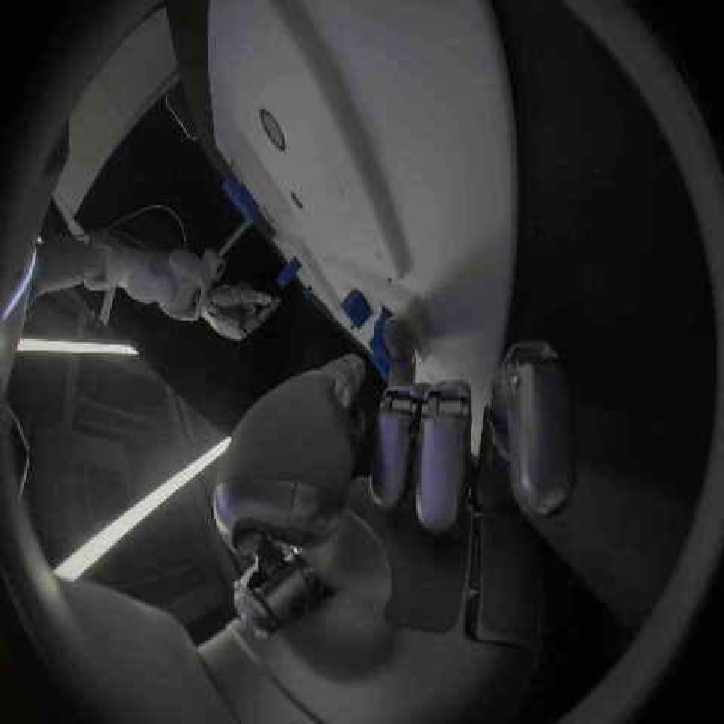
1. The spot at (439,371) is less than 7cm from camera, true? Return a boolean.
false
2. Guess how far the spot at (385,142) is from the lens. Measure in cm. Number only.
5.7
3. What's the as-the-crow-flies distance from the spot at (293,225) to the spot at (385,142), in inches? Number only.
7.2
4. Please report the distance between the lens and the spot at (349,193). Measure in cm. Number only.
7.8
